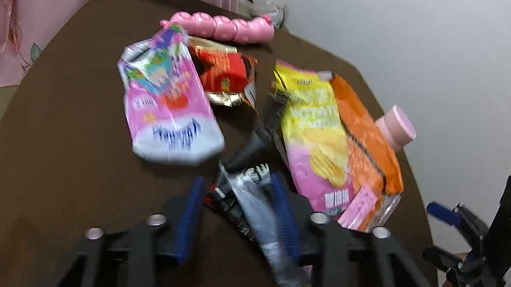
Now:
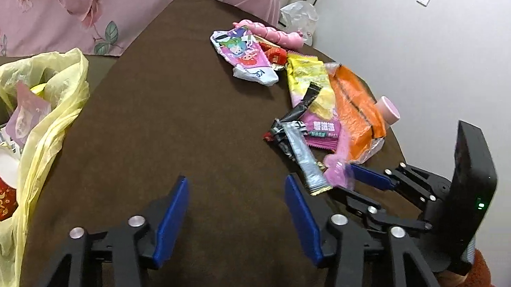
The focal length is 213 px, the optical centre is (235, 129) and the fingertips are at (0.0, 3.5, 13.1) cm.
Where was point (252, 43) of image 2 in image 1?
[181, 60]
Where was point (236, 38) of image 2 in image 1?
[162, 50]
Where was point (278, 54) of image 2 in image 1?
[229, 75]
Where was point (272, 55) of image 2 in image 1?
[218, 78]
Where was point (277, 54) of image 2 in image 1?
[227, 75]
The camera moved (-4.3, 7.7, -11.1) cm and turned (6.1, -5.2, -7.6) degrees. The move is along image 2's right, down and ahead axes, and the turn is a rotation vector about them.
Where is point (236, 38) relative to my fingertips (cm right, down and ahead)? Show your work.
Same point in image 1: (162, 50)
Lens distortion: too large to triangulate
Depth: about 28.1 cm
Right of the camera: about 0.1 cm
Down from the camera: about -13.0 cm
From the fingertips = (right, down, depth) - fingertips = (0.1, -13.0, 28.1) - (0.0, 3.5, 13.1) = (0.1, -16.5, 15.0) cm
Between the fingers? no
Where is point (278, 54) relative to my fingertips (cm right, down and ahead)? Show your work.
Same point in image 1: (229, 75)
Lens distortion: too large to triangulate
Depth: about 26.7 cm
Right of the camera: about 5.7 cm
Down from the camera: about -10.0 cm
From the fingertips = (right, down, depth) - fingertips = (5.7, -10.0, 26.7) - (0.0, 3.5, 13.1) = (5.7, -13.5, 13.6) cm
Between the fingers? no
